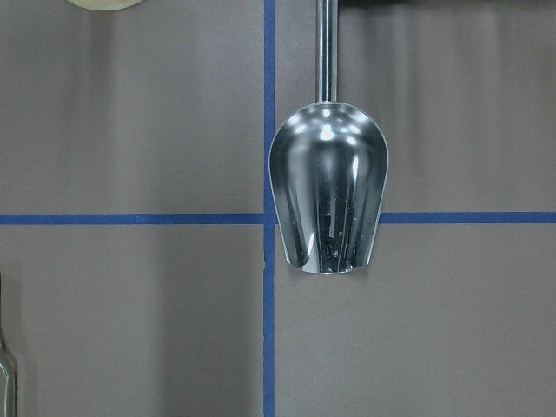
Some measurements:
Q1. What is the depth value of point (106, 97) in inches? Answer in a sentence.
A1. I'd say 15 inches.

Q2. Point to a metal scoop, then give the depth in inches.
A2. (328, 186), 13 inches

